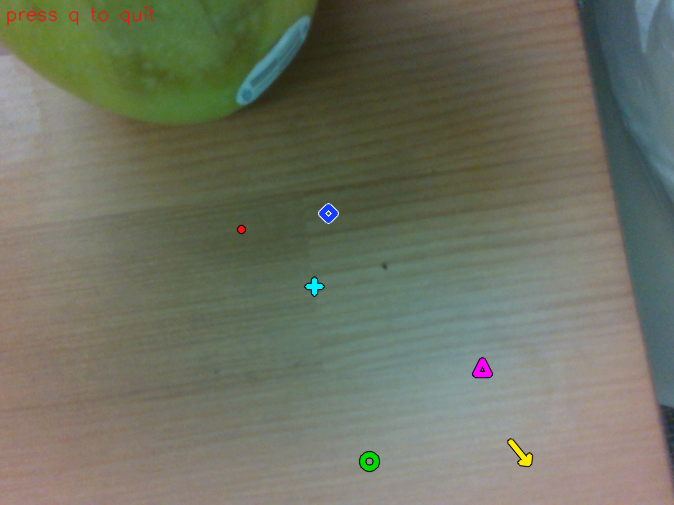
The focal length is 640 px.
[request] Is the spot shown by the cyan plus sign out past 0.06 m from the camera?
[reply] Yes.
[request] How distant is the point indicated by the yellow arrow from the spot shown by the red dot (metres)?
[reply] Approximately 0.063 m.
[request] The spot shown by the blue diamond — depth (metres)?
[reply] 0.114 m.
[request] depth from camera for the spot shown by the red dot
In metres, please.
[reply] It's about 0.114 m away.
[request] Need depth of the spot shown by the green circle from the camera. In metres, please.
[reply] About 0.108 m from the camera.
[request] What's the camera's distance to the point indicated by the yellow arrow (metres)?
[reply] Around 0.107 m.
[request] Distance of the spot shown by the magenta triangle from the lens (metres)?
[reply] Approximately 0.109 m.
